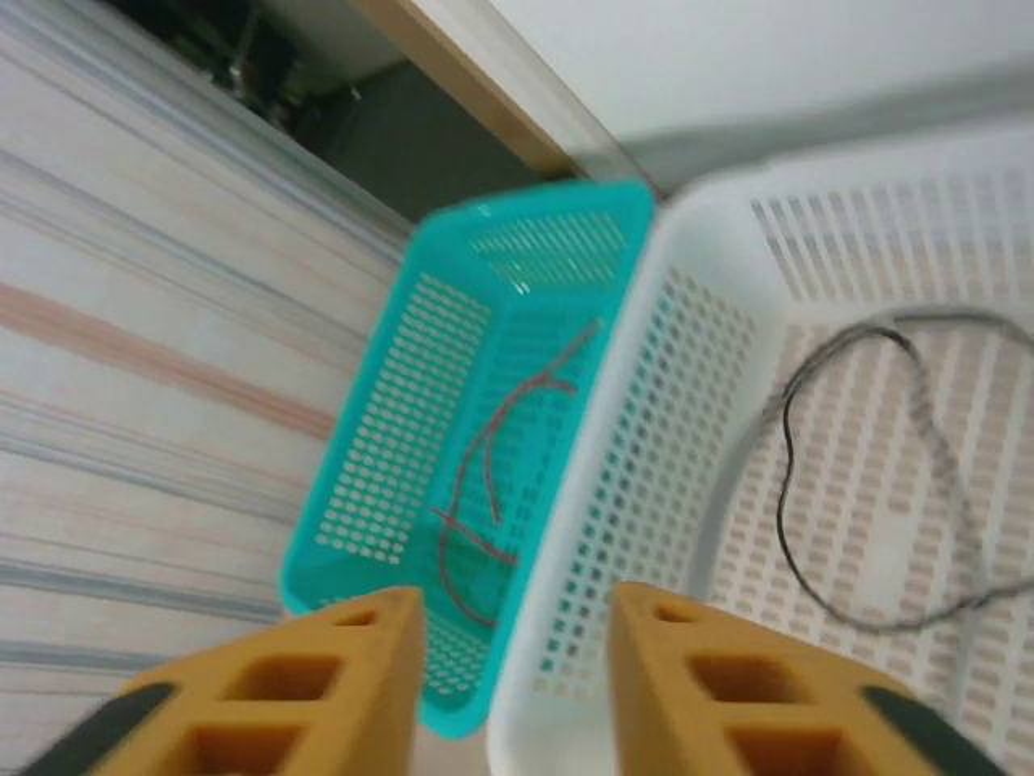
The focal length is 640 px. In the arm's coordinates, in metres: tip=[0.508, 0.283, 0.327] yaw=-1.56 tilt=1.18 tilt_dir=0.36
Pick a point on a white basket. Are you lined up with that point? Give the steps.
White basket: at (787, 251)
Where the gripper would land if lowered straight down: (945, 742)
Error right in the image ≈ 0.011 m (as if seen from straight overhead; perspective puts the point's pixel left of the landing spot)
Error up in the image ≈ 0.247 m
Image right, in the arm's axes = (cos(yaw), sin(yaw)) = (cos(-1.56), sin(-1.56)) = (0.011, -1.000)
Image up, in the arm's axes = (-sin(yaw), cos(yaw)) = (1.000, 0.011)
Move = error right * image right + error up * image up = 0.011 * (0.011, -1.000) + 0.247 * (1.000, 0.011) = (0.247, -0.008) m
Target = tip + move = (0.508, 0.283) + (0.247, -0.008) = (0.755, 0.275) m
Length of the move = sqrt(0.247^2 + (-0.008)^2) = 0.247 m
Lined up (within 0.02 m)? 0.247 >= 0.02, so no
